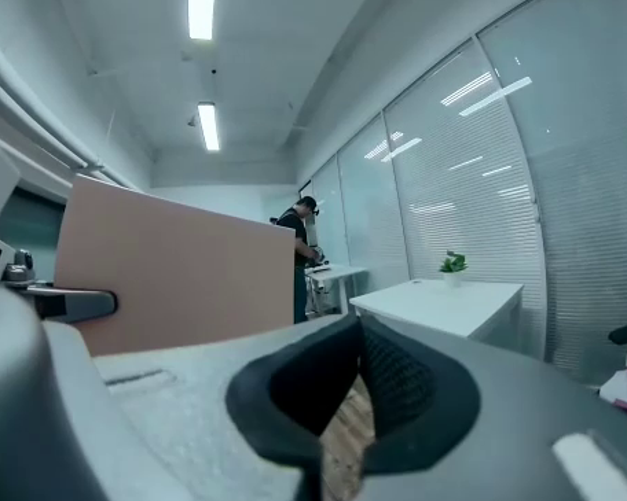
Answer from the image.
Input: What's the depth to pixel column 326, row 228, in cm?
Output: 344.9 centimeters.
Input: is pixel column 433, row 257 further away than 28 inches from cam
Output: yes
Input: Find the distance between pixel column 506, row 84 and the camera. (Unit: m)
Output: Its depth is about 0.622 meters.
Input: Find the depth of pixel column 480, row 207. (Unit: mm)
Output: Roughly 1008 millimeters from the viewpoint.
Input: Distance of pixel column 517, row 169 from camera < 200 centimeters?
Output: yes
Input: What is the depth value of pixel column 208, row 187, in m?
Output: 4.225 meters.
